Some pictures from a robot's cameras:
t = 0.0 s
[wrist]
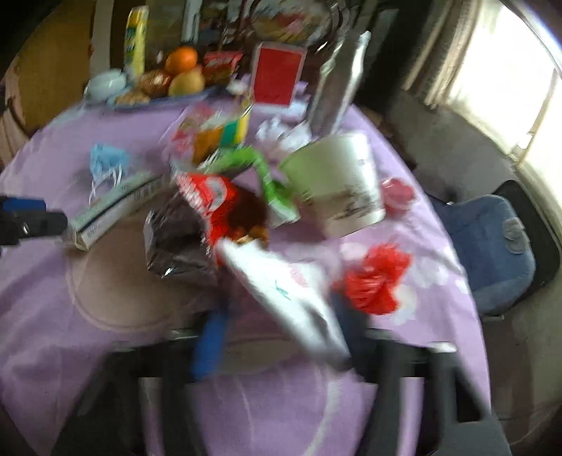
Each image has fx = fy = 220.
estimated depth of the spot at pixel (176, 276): 13.8 cm.
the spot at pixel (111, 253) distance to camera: 14.6 cm.
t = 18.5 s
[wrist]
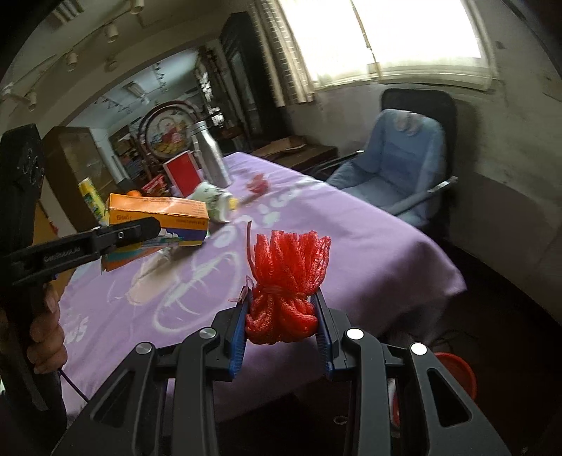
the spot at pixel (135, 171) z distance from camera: 404.7 cm.
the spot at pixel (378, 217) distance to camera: 26.8 cm.
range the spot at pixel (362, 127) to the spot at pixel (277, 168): 87.0 cm.
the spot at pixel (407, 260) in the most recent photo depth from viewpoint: 21.0 cm.
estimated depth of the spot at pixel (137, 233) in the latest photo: 13.5 cm.
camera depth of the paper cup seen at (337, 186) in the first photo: 17.2 cm.
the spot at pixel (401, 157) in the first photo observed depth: 108.4 cm.
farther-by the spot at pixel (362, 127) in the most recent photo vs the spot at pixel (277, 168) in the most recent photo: 54.4 cm.
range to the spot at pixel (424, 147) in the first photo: 102.3 cm.
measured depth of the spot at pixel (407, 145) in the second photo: 63.0 cm.
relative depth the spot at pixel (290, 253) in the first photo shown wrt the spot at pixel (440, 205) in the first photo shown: -49.0 cm.
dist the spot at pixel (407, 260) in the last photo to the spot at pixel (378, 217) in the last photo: 7.8 cm.
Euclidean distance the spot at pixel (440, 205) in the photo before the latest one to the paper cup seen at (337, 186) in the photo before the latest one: 77.2 cm.
